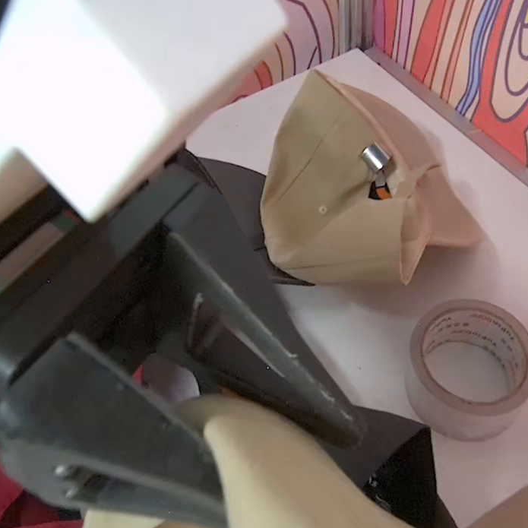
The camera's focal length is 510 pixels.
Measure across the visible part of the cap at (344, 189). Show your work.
True size ≈ 20.8 cm
Edges: (272, 159), (476, 244)
Size in pixels = √((476 − 272)² + (244 − 159)²) = 221 px
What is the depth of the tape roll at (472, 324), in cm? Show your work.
True size ≈ 10.7 cm
Edges: (445, 434), (494, 305)
Size in pixels = √((494 − 445)² + (434 − 305)²) = 138 px
Depth = focal length × true size / size in pixels = 510 × 10.7 / 138 = 39.5 cm
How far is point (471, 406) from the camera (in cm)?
37.9
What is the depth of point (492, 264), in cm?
50.3
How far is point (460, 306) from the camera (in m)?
0.426
